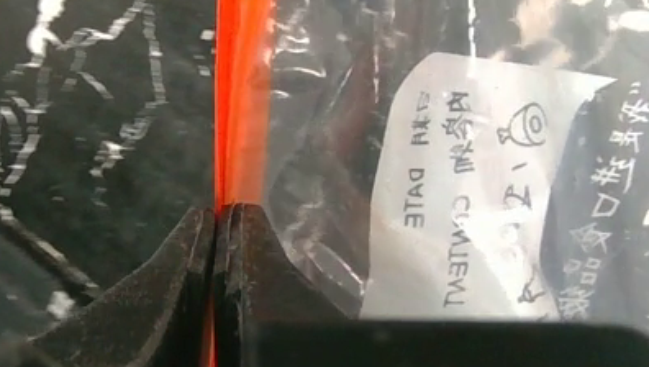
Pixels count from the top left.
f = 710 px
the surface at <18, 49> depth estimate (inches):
10.9
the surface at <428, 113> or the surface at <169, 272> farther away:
surface at <428, 113>
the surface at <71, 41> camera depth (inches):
10.6
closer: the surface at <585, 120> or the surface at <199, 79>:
surface at <585, 120>
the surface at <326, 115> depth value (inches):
9.4
